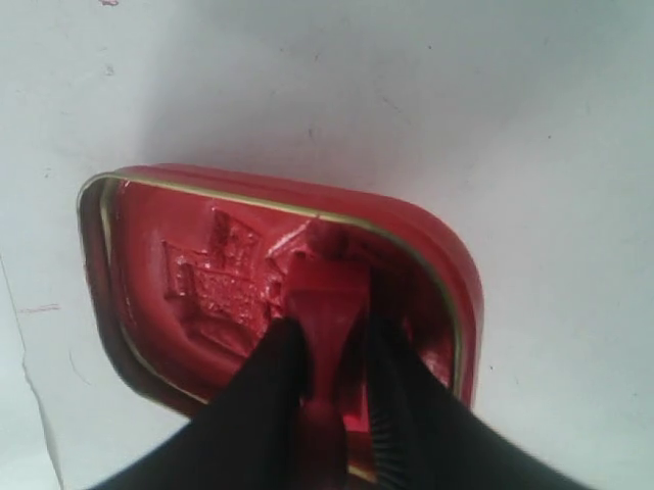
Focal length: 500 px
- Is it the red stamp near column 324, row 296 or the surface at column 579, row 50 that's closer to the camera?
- the red stamp near column 324, row 296
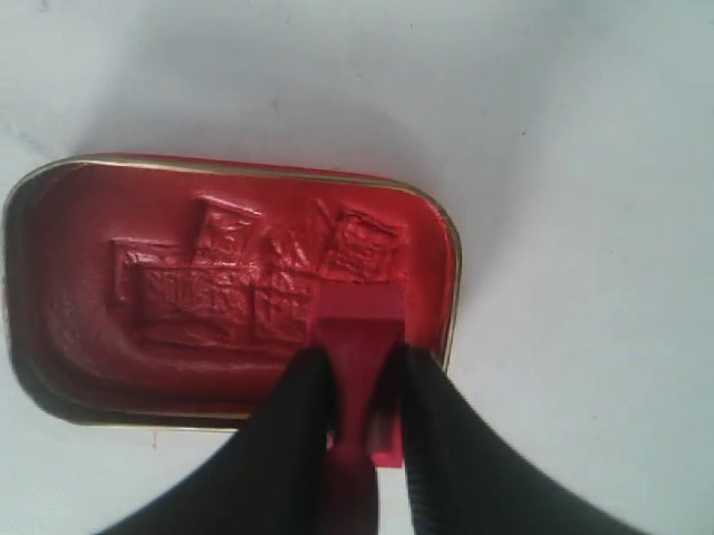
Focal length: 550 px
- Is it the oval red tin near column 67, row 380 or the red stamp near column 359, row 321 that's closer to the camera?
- the red stamp
